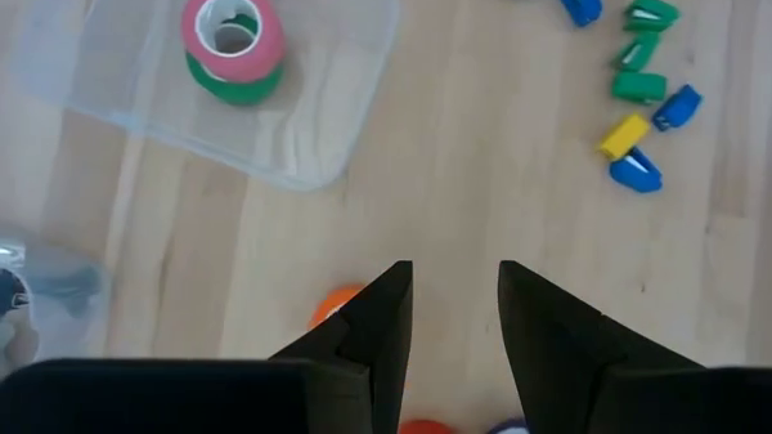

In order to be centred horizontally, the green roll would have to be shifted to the right.
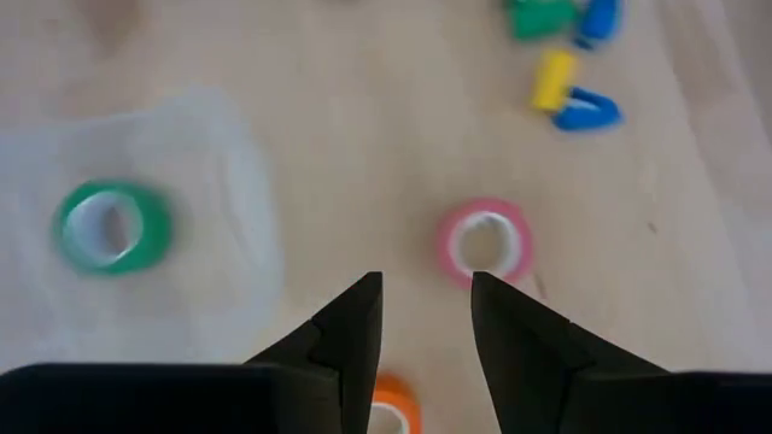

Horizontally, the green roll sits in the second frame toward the left.
